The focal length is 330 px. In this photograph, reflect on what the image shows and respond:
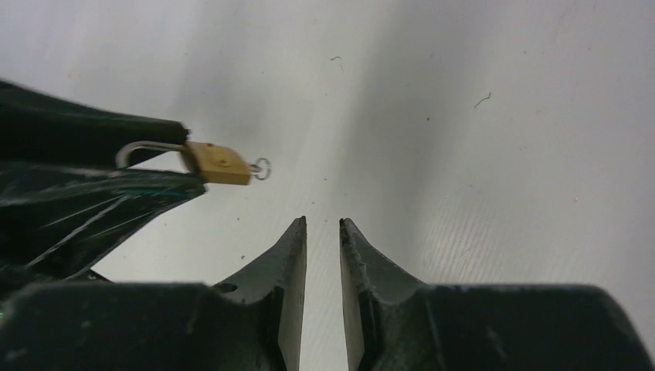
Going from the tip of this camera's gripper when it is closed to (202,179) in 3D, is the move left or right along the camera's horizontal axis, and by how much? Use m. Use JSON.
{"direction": "left", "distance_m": 0.062}

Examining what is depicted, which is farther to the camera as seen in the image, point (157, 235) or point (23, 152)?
point (157, 235)

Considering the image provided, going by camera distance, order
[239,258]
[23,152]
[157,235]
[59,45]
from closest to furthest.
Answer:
[23,152] < [239,258] < [157,235] < [59,45]

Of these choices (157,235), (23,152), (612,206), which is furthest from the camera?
(157,235)

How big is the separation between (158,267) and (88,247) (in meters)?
0.220

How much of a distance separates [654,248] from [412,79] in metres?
0.223

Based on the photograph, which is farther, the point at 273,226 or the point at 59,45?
the point at 59,45

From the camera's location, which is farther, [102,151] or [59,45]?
[59,45]

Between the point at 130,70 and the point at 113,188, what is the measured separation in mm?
302

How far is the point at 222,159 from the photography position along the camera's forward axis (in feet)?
0.615

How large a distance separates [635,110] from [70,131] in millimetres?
366

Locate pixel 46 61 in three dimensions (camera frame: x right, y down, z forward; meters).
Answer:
(-0.349, -0.157, 0.414)

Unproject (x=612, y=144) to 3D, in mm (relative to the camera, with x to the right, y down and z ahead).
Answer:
(219, -33, 253)

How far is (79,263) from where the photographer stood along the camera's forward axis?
15.8cm

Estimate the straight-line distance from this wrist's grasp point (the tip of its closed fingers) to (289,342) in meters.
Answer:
0.070

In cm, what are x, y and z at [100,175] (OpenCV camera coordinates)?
(-9.4, -0.5, 13.8)

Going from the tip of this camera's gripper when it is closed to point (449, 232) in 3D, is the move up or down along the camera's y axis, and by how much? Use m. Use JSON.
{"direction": "down", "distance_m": 0.022}

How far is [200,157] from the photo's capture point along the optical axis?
181mm

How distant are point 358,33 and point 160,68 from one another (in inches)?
8.70

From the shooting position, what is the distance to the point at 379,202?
0.299 m

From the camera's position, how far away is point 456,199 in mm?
282

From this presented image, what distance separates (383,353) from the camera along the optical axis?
0.057 metres

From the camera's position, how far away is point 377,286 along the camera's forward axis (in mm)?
75

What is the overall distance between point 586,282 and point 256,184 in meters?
0.290

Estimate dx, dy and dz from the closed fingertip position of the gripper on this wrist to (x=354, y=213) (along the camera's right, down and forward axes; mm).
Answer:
(28, 8, 155)

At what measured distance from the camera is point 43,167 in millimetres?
126

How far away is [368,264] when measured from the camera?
0.301 ft
